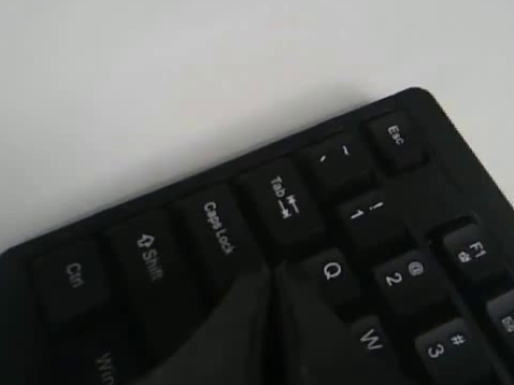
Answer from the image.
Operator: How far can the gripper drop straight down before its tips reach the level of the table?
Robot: The drop is 2.5 centimetres.
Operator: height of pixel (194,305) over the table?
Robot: Its height is 1.7 centimetres.
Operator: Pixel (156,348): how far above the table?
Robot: It's 1.7 centimetres up.
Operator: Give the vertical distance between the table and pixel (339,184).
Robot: It's 1.6 centimetres up.
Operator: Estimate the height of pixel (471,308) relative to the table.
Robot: It's 1.6 centimetres up.
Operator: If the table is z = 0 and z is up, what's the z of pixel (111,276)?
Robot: It's 1.5 centimetres up.
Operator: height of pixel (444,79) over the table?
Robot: Its height is 0.0 centimetres.
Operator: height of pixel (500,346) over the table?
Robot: Its height is 1.7 centimetres.
